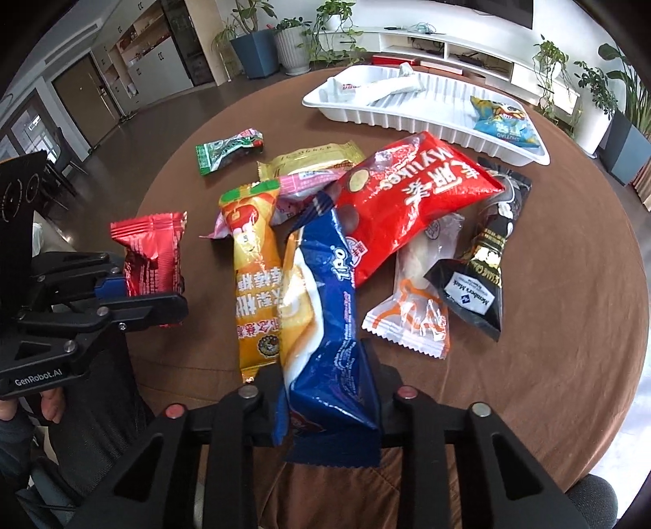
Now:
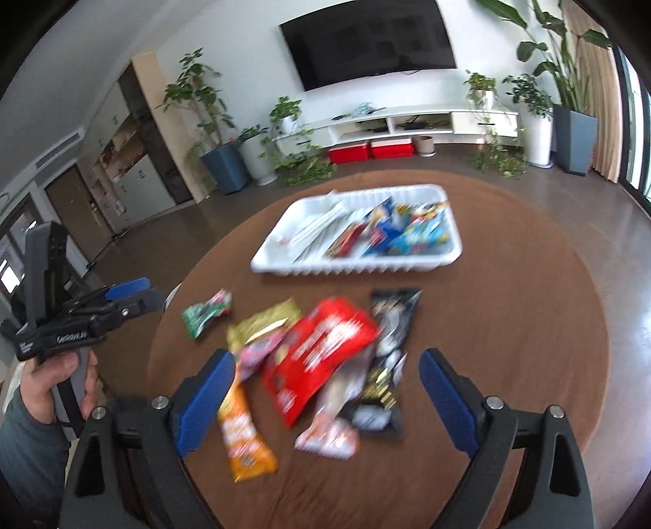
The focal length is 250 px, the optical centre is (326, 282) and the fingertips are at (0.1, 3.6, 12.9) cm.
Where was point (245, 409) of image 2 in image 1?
[275, 264]
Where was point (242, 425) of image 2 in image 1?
[269, 286]
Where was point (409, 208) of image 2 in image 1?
[491, 102]
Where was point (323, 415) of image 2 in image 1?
[407, 284]
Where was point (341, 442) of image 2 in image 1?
[430, 329]
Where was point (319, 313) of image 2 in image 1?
[421, 142]
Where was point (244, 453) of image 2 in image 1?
[269, 332]
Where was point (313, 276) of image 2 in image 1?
[381, 128]
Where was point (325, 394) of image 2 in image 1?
[408, 257]
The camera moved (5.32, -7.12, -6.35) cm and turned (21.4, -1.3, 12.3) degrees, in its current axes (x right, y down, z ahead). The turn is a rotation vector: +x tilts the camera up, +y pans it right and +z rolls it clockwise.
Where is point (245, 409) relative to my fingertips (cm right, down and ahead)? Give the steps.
Match in image 1: (275, 264)
Lens distortion: too large to triangulate
Depth by eye ~ 19.4 cm
Right of the camera ~ -7.3 cm
Down from the camera ~ 11.4 cm
From the fingertips = (right, down, depth) - fingertips = (-7.3, 11.4, 19.4) - (0.1, 3.6, 12.9) = (-7.4, 7.8, 6.5) cm
If I closed now, would that point be between the fingertips? no
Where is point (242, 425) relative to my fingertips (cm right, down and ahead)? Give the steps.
Match in image 1: (269, 286)
Lens distortion: too large to triangulate
Depth by eye ~ 18.0 cm
Right of the camera ~ -7.2 cm
Down from the camera ~ 12.2 cm
From the fingertips = (right, down, depth) - fingertips = (-7.2, 12.2, 18.0) - (0.1, 3.6, 12.9) = (-7.3, 8.6, 5.1) cm
If I closed now, would that point be between the fingertips? no
